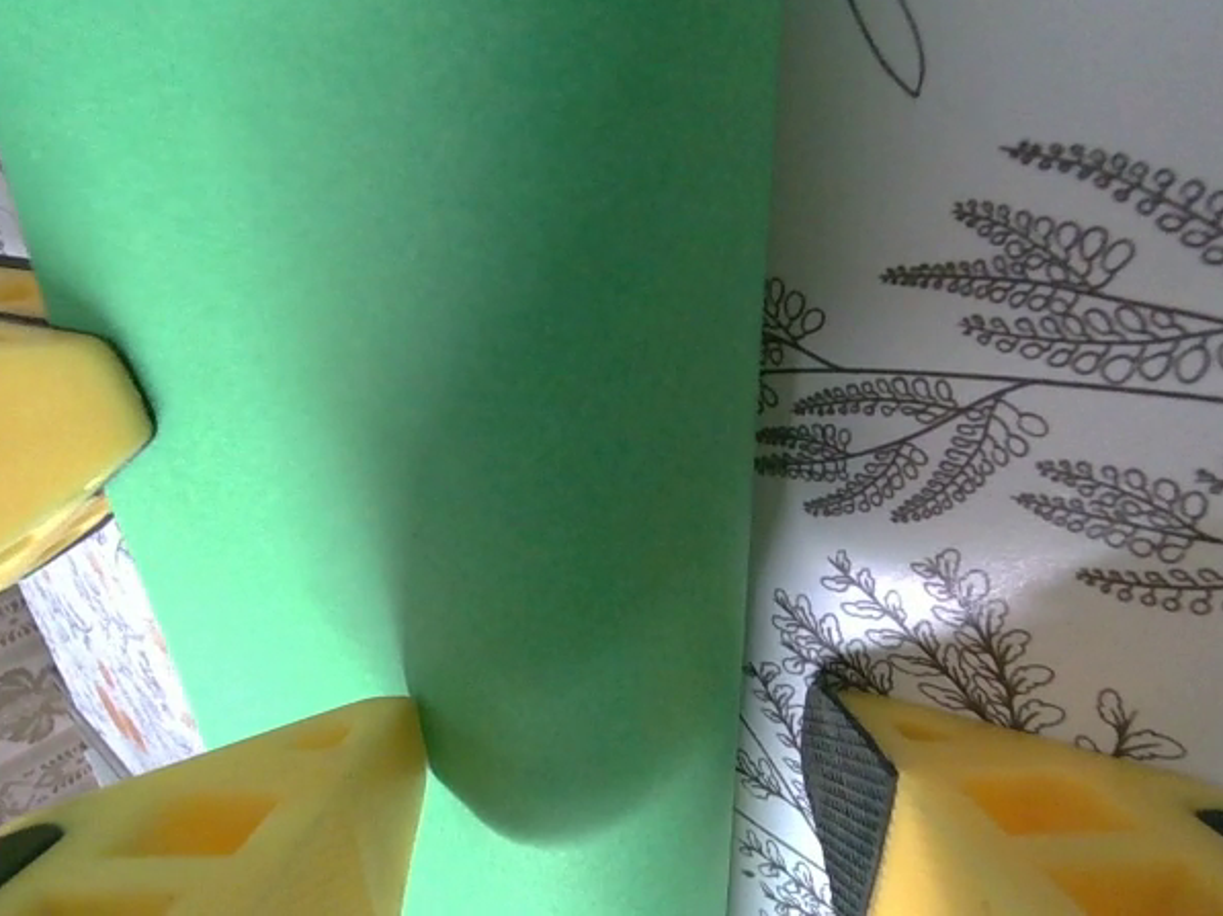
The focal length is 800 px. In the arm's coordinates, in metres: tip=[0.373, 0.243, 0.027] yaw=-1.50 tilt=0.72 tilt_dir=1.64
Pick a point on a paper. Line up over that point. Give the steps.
Paper: at (404, 343)
Where the gripper would land: (624, 728)
Error right in the image ≈ -0.019 m
Error up in the image ≈ 0.045 m
Image right, in the arm's axes = (cos(yaw), sin(yaw)) = (cos(-1.50), sin(-1.50)) = (0.071, -0.997)
Image up, in the arm's axes = (-sin(yaw), cos(yaw)) = (0.997, 0.071)
Move = error right × image right + error up × image up = -0.019 × (0.071, -0.997) + 0.045 × (0.997, 0.071) = (0.044, 0.022) m
New position = tip + move = (0.373, 0.243) + (0.044, 0.022) = (0.417, 0.265) m
Distance to move = √(0.044² + 0.022²) = 0.049 m
Already lined up (within 0.02 m)? 0.049 ≥ 0.02, so no
